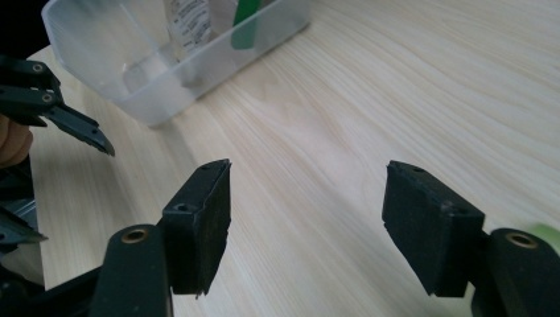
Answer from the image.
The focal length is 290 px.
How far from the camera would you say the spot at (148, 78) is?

0.335 m

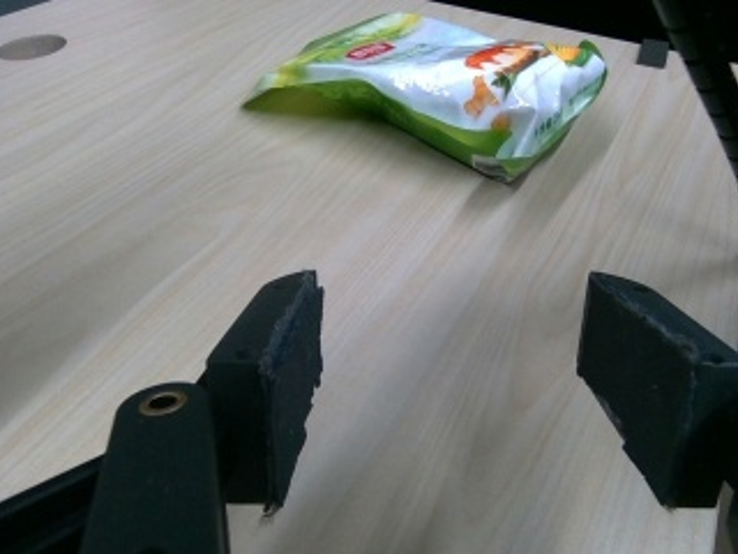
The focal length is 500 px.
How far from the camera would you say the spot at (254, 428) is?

0.073 m

